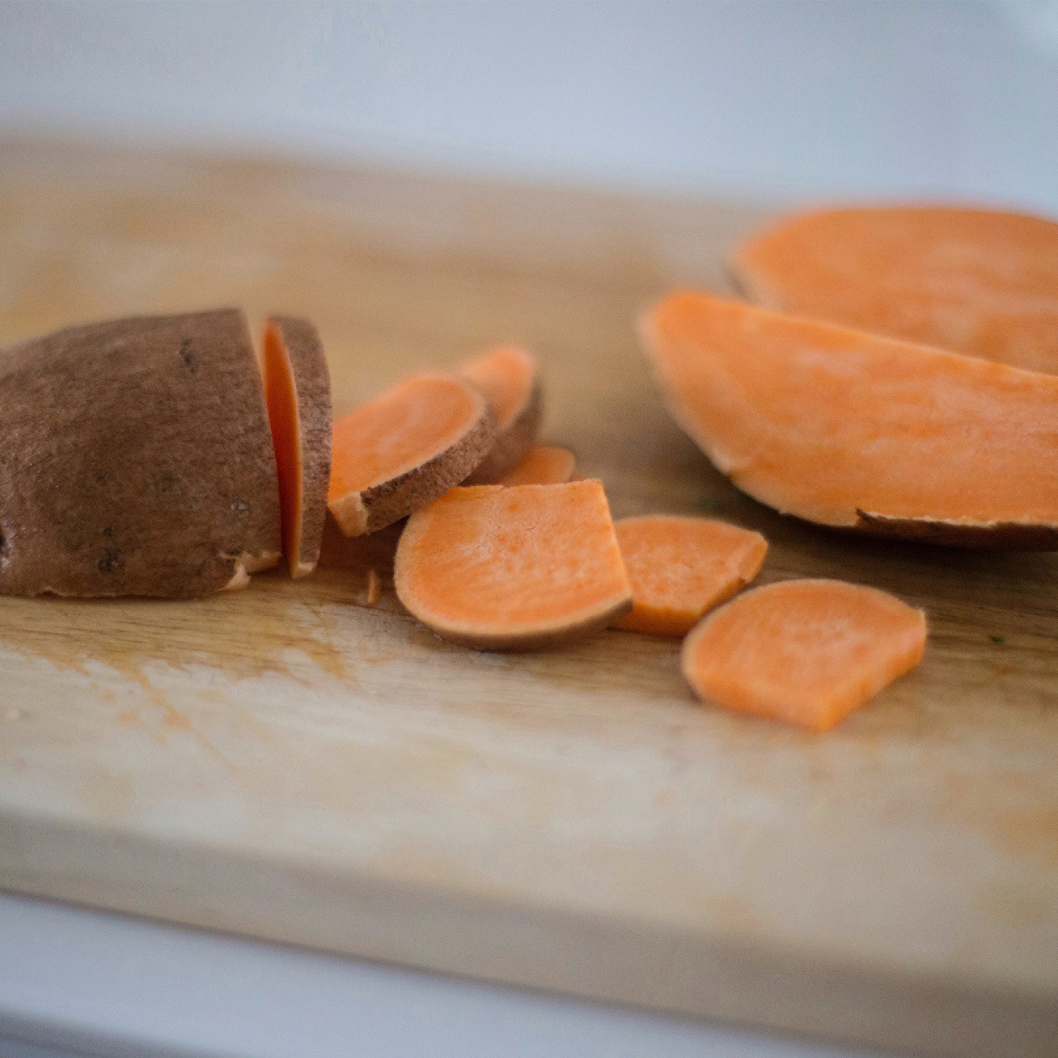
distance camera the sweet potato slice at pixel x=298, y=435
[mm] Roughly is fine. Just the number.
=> 298
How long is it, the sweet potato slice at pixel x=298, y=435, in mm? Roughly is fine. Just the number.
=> 50
